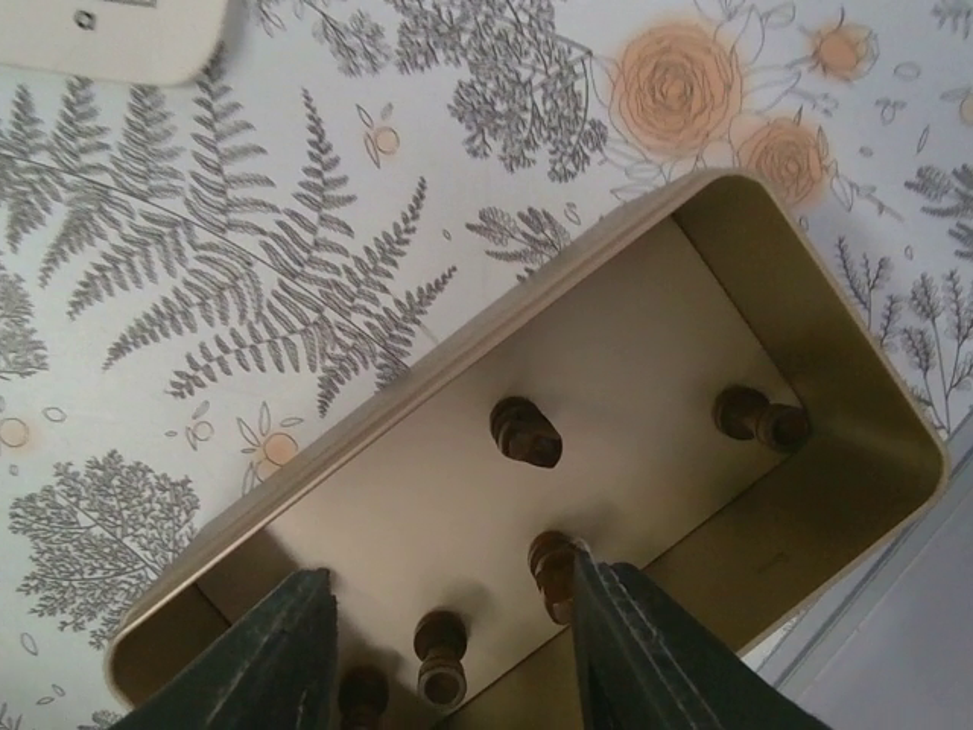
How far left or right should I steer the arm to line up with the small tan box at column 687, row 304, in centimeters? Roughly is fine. 7 cm to the right
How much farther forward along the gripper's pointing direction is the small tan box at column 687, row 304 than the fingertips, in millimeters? Around 126 mm
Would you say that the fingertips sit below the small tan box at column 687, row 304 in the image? Yes
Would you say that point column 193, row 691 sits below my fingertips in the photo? Yes
